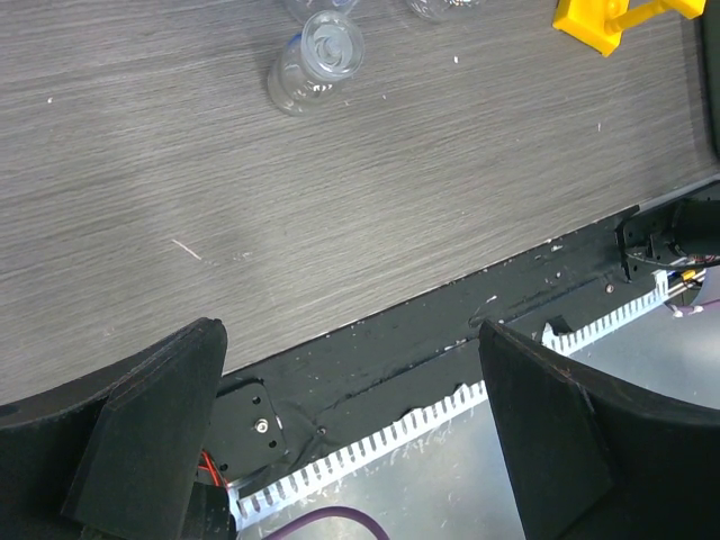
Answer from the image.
Depth of the spot at (217,150) from the viewer?
Answer: 0.321 m
Estimate how far from the lens the spot at (326,90) is.
Answer: 0.285 m
For this image, is the spot at (173,348) less than 0.2 m away from the camera? Yes or no?
Answer: yes
Tell me the distance from the viewpoint to the spot at (698,519).
Answer: 0.060 m
Is the spot at (527,392) less than 0.053 m away from where the picture was taken? Yes or no?
Answer: no
Estimate depth: the spot at (249,46).
Answer: 0.321 m
Tell me how far into the scene the spot at (222,466) sits, measured from the camera.
Answer: 0.345 m
